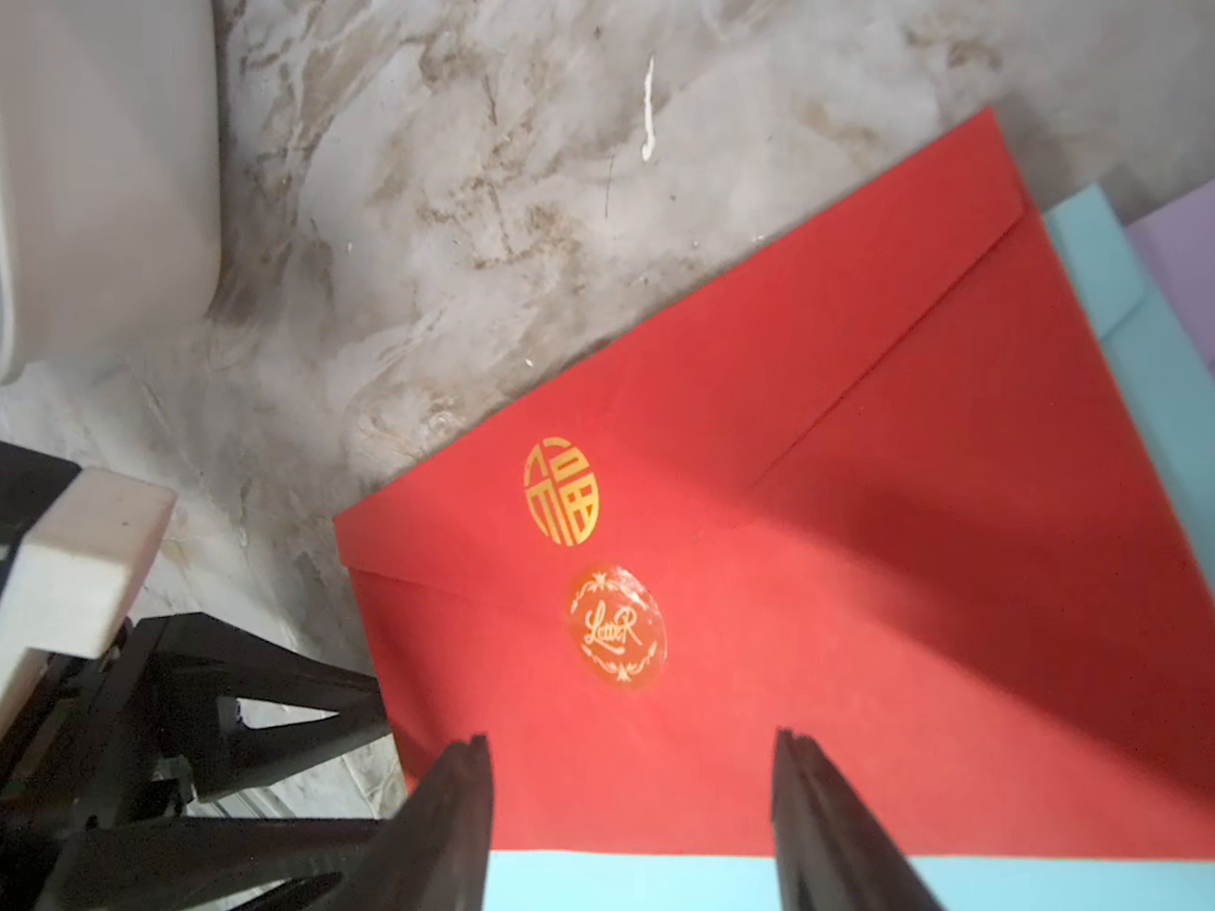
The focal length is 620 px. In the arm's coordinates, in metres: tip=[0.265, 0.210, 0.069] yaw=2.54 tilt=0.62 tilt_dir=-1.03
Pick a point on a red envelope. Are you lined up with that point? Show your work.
Red envelope: at (821, 514)
Going straight down, the gripper lands at: (753, 627)
Error right in the picture ≈ 0.012 m
Error up in the picture ≈ 0.027 m
Picture right, in the arm's axes = (cos(yaw), sin(yaw)) = (cos(2.54), sin(2.54)) = (-0.824, 0.566)
Picture up, in the arm's axes = (-sin(yaw), cos(yaw)) = (-0.566, -0.824)
Move = error right × picture right + error up × picture up = 0.012 × (-0.824, 0.566) + 0.027 × (-0.566, -0.824) = (-0.025, -0.015) m
Goal = tip + move = (0.265, 0.210) + (-0.025, -0.015) = (0.240, 0.195) m
Distance to move = √((-0.025)² + (-0.015)²) = 0.029 m
Lined up (within 0.02 m)? 0.029 ≥ 0.02, so no
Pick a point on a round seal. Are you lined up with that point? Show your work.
Round seal: at (618, 618)
Going straight down, the gripper lands at: (753, 627)
Error right in the picture ≈ -0.035 m
Error up in the picture ≈ -0.008 m
Picture right, in the arm's axes = (cos(yaw), sin(yaw)) = (cos(2.54), sin(2.54)) = (-0.824, 0.566)
Picture up, in the arm's axes = (-sin(yaw), cos(yaw)) = (-0.566, -0.824)
Move = error right × picture right + error up × picture up = -0.035 × (-0.824, 0.566) + (-0.008) × (-0.566, -0.824) = (0.033, -0.013) m
Goal = tip + move = (0.265, 0.210) + (0.033, -0.013) = (0.298, 0.197) m
Distance to move = √(0.033² + (-0.013)²) = 0.035 m
Lined up (within 0.02 m)? 0.035 ≥ 0.02, so no
